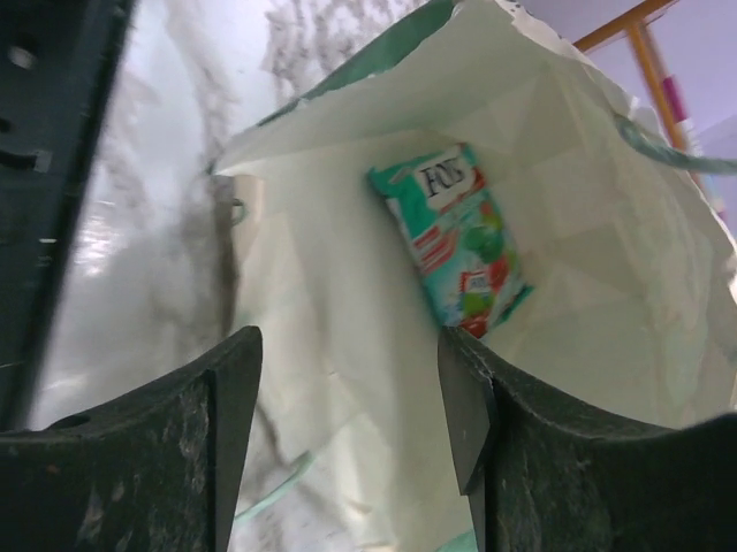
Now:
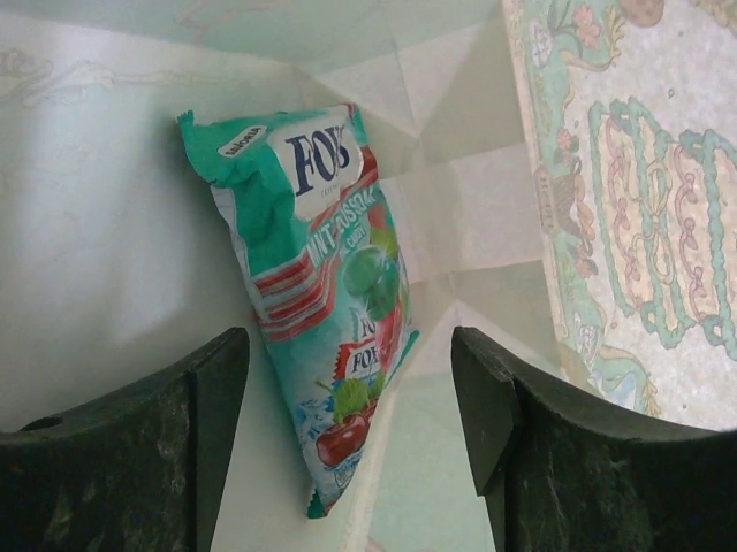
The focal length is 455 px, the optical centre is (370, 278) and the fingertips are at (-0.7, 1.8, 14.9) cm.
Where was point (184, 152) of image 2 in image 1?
[373, 185]
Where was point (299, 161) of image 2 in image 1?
[428, 180]
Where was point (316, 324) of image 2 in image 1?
[445, 261]
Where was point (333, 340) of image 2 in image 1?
[456, 270]
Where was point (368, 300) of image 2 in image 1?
[480, 253]
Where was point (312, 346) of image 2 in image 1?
[445, 273]
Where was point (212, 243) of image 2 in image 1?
[390, 227]
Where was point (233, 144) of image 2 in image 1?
[394, 177]
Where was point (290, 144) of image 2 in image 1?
[422, 172]
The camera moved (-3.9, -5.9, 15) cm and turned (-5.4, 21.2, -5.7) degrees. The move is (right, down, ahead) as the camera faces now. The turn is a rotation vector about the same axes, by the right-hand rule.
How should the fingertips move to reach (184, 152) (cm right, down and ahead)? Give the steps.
Match in image 1: (373, 185)
Lens distortion: too large to triangulate
Depth ≈ 14.9 cm
Right of the camera = (x - centre x) * depth / focal length = (184 - 370) * 14.9 / 455 = -6.1 cm
Down from the camera = (y - centre y) * depth / focal length = (152 - 278) * 14.9 / 455 = -4.1 cm
From the fingertips = (right, down, depth) - fingertips = (-6.1, -4.1, 14.9) - (-0.7, 1.8, 14.9) = (-5.4, -5.9, 0.0) cm
Is that point where the fingertips would close? no
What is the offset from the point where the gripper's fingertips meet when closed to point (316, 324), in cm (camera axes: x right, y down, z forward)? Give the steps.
Match in image 1: (445, 261)
Lens distortion: small
Corrected for the turn = (445, 261) rotated by (5.4, -21.2, 5.7) degrees = (278, 216)
Parallax in y = 216 - 324 = -108 px
Pixels from centre = 216 - 278 = -62 px
Depth = (focal length * move down - pixels from centre * move ahead) / parallax = (455 * (-5.9) - (-62) * 15) / (-108) = (-2684.5 - (-930)) / (-108) = -1754.5 / (-108) = 16.2 cm
Right of the camera = (x - centre x) * depth / focal length = (316 - 370) * 16.2 / 455 = -1.9 cm
Down from the camera = (y - centre y) * depth / focal length = (324 - 278) * 16.2 / 455 = 1.6 cm
From the fingertips = (right, down, depth) - fingertips = (-1.9, 1.6, 16.2) - (-0.7, 1.8, 14.9) = (-1.2, -0.2, 1.3) cm
Is that point where the fingertips would close? maybe
